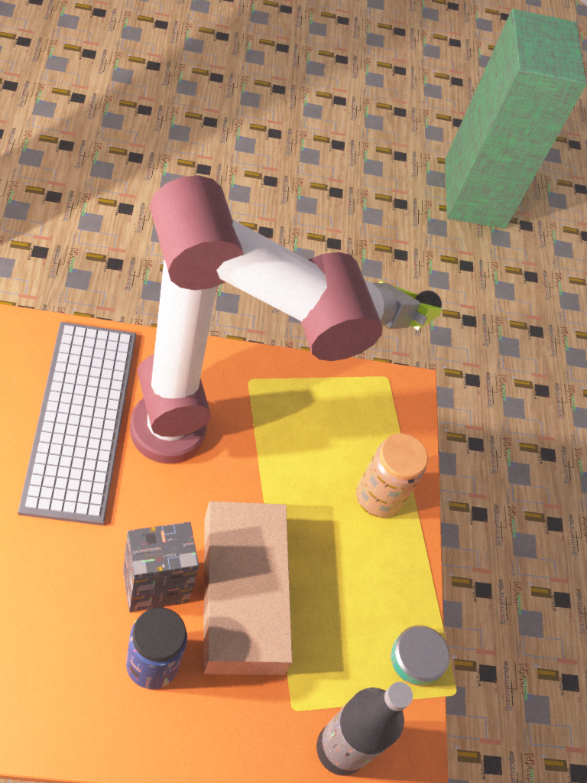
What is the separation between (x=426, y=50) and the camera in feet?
10.92

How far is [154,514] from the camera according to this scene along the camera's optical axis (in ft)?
5.03

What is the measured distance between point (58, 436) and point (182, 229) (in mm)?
546

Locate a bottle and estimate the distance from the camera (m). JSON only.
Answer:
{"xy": [363, 729], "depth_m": 1.216}

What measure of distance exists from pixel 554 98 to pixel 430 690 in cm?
167.1

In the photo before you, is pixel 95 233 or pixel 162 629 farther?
pixel 95 233

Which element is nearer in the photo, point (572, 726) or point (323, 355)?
point (323, 355)

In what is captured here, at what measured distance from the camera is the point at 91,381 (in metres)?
1.61

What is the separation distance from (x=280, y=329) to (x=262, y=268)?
1.43 metres

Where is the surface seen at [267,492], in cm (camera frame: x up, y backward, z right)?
(-16.5, -158.8, -4.2)

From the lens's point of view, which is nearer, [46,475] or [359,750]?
[359,750]

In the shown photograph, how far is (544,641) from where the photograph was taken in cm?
228.7

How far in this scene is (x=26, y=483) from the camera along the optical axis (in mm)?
1504

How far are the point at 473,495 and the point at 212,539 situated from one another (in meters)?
1.15

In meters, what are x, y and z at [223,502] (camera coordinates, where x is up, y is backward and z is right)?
(-0.170, -1.490, -0.107)

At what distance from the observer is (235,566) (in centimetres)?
144.1

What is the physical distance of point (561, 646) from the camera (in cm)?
228.8

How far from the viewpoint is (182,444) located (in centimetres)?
156.6

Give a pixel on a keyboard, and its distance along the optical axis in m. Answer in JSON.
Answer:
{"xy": [79, 425], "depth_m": 1.573}
